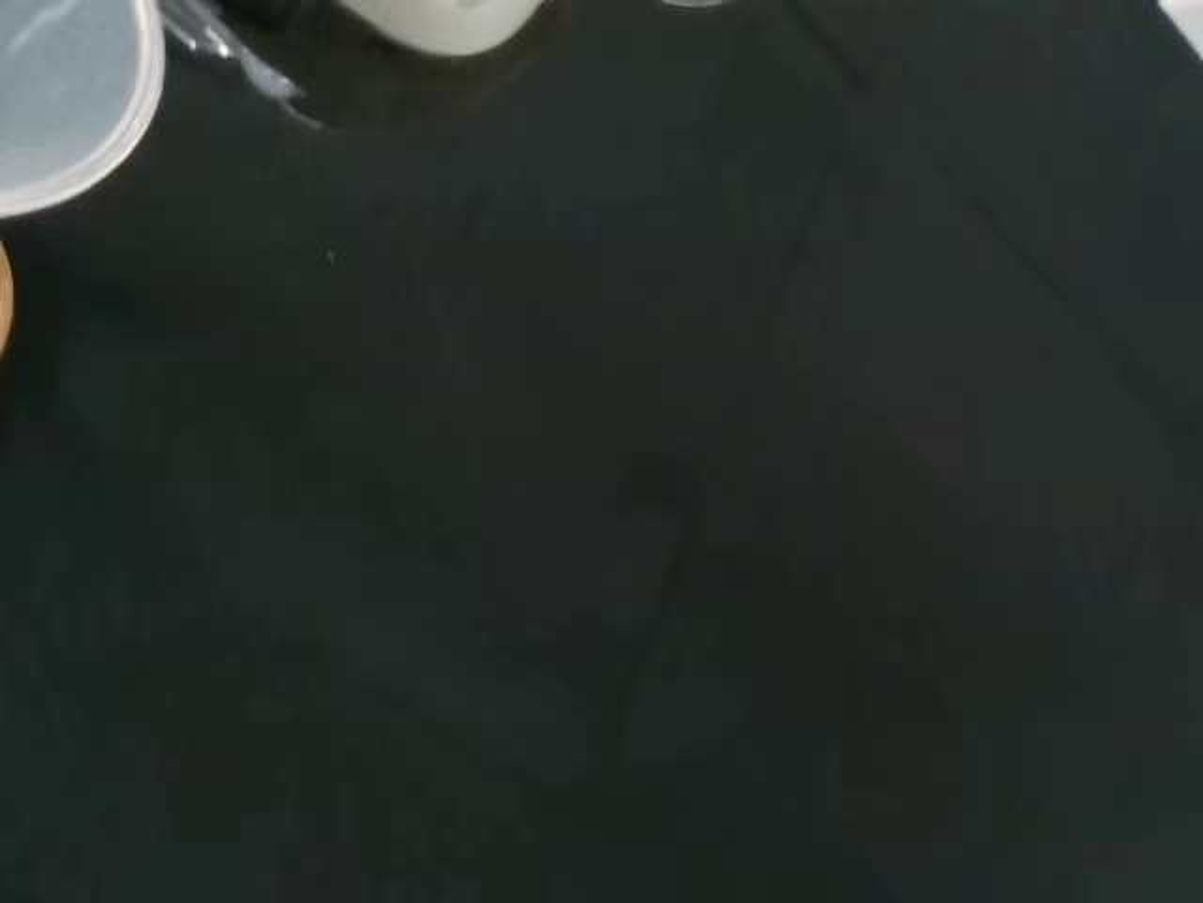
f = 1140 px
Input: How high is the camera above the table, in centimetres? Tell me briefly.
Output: The camera is at 35.3 centimetres.
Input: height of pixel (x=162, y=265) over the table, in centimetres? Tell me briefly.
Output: It's 0.0 centimetres up.
